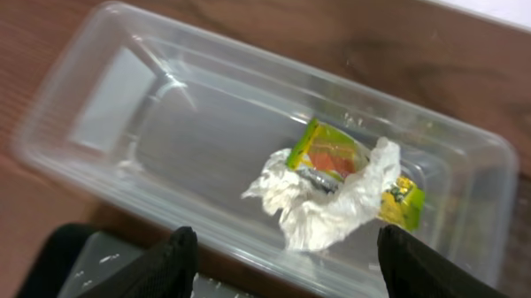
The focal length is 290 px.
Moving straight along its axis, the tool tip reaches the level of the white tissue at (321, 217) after 11.7 cm.
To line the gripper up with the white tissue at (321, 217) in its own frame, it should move 3.1 cm right and 9.3 cm down.
